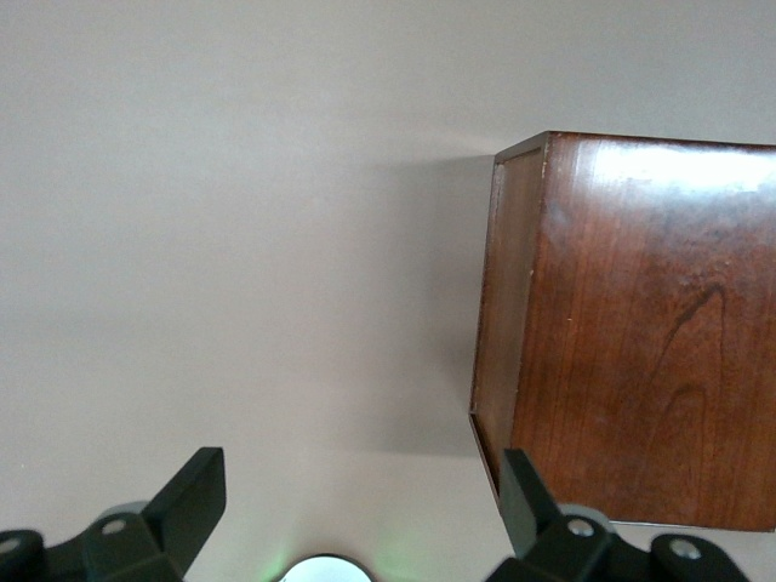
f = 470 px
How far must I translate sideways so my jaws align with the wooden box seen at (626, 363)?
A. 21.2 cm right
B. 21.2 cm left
A

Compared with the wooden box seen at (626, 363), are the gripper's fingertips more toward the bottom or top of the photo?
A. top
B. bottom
B

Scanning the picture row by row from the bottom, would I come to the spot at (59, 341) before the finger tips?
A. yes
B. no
B

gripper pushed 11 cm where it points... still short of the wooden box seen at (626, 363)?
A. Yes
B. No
A

